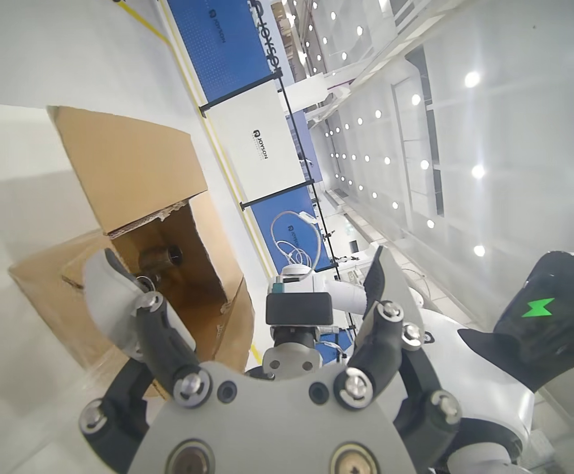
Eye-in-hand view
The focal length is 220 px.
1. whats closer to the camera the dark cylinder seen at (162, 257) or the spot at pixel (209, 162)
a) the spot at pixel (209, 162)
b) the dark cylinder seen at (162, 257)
b) the dark cylinder seen at (162, 257)
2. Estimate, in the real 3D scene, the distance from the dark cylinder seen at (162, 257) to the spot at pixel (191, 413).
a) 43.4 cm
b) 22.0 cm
a) 43.4 cm
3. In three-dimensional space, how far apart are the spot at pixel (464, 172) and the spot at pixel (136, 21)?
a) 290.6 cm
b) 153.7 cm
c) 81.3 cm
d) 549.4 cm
d) 549.4 cm
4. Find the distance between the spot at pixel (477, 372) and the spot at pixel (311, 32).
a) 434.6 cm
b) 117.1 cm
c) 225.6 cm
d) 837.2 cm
d) 837.2 cm
